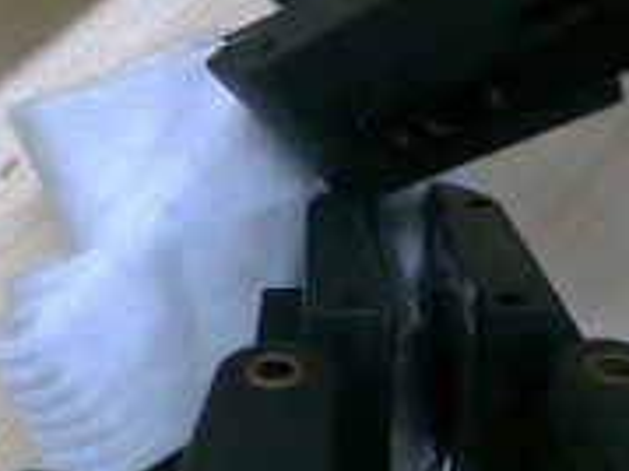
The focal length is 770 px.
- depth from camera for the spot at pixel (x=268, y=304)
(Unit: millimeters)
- That's 87mm.
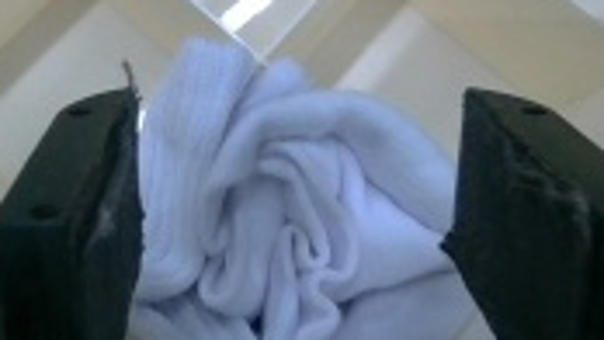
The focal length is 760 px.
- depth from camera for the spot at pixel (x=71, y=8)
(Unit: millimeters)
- That's 201mm.
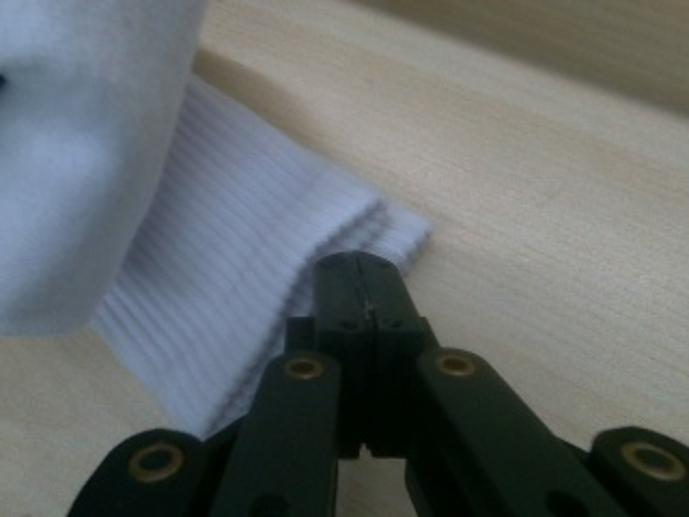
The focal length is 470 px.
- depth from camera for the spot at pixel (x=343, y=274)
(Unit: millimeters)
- That's 85mm.
